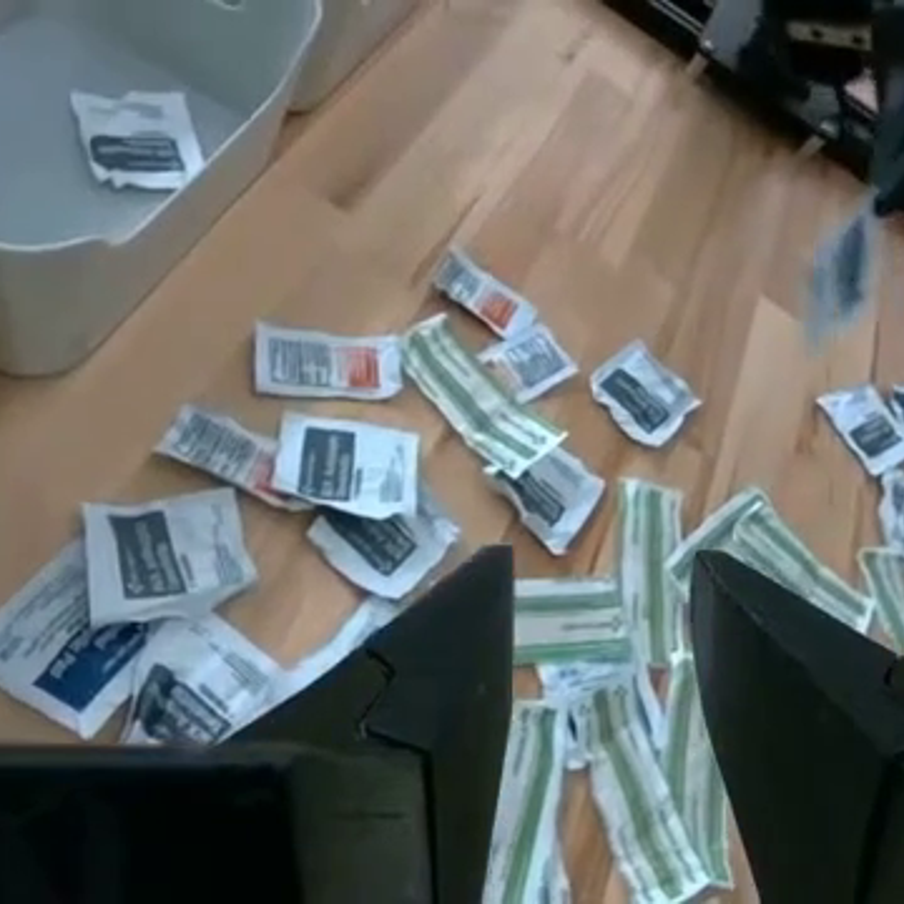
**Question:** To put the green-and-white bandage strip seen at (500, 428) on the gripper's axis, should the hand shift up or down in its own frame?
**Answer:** down

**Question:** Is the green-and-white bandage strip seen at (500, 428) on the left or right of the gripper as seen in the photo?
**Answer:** left

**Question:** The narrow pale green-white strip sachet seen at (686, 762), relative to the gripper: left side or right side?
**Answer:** right

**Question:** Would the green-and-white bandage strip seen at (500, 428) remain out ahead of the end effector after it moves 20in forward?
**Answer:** no

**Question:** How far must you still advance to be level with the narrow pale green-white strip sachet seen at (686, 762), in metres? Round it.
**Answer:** about 0.17m

